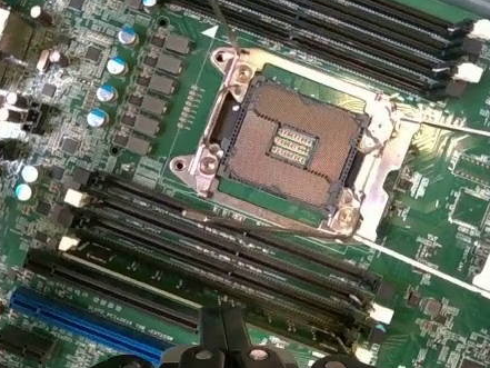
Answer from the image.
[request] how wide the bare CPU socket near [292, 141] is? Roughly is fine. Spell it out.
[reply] two inches
